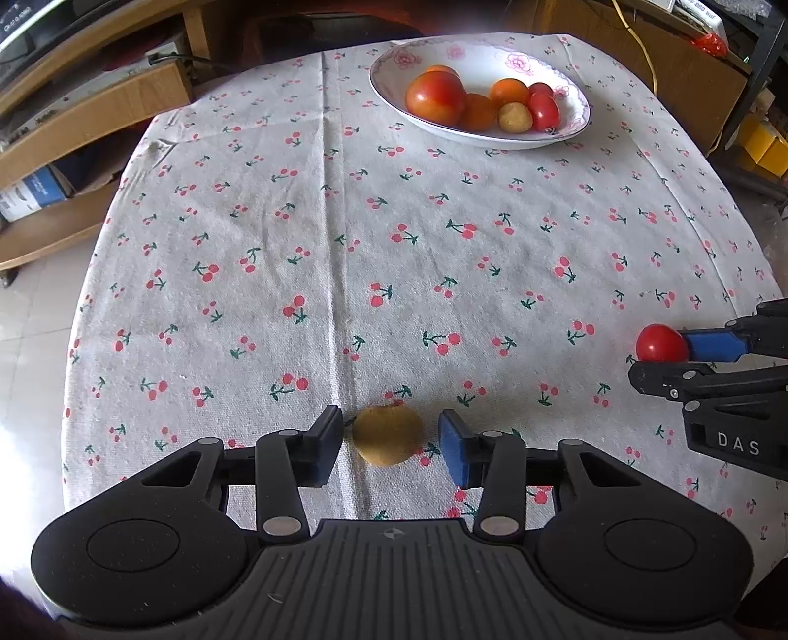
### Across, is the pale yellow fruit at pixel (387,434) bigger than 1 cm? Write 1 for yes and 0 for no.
1

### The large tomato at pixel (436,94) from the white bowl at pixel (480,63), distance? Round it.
The large tomato at pixel (436,94) and the white bowl at pixel (480,63) sit about 15 cm from each other.

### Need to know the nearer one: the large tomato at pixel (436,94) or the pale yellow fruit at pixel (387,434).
In the comparison between the large tomato at pixel (436,94) and the pale yellow fruit at pixel (387,434), the closer to the camera is the pale yellow fruit.

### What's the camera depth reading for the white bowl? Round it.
The white bowl appears at a camera distance of 29 cm.

